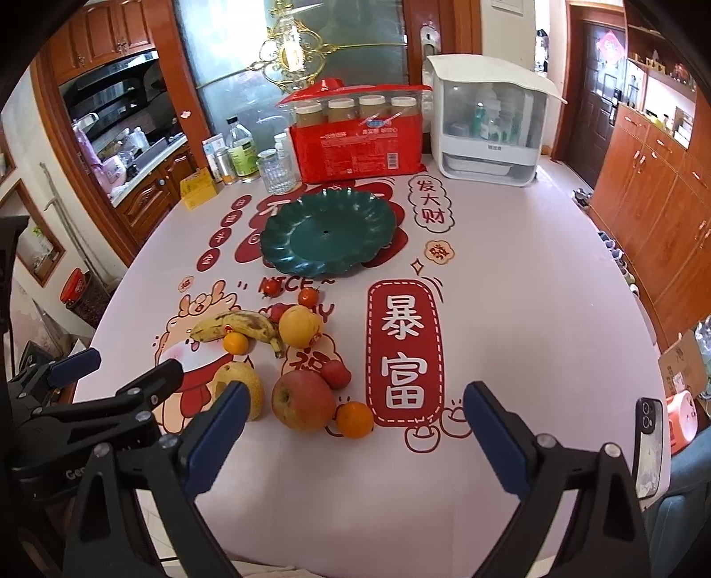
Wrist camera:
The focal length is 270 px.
Q: Quick check: is the round yellow fruit seen at [300, 326] more than 100 millimeters wide?
(A) No
(B) Yes
A: (A) No
Q: The yellow box seen at [198, 189] is fixed in place. Closer to the camera or farther from it: which way does the banana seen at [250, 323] have to go to reach it?
(A) closer
(B) farther
A: (B) farther
Q: To put the banana at the yellow box seen at [198, 189], which way in the frame must it move? Choose up or down.
(A) up
(B) down
A: (A) up
Q: Which way sideways should the yellow box seen at [198, 189] move so that it sits halfway across the photo horizontally?
(A) left
(B) right
A: (B) right
Q: The yellow box seen at [198, 189] stays where it is. Does the red-yellow apple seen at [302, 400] need to move up or down in the image to get there?
(A) up
(B) down
A: (A) up
